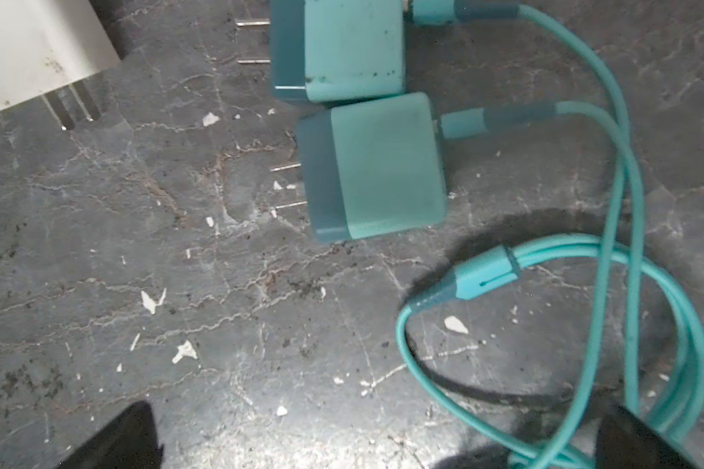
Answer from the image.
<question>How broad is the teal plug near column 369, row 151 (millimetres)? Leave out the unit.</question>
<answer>45</answer>
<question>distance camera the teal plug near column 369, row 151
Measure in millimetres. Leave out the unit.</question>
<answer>144</answer>
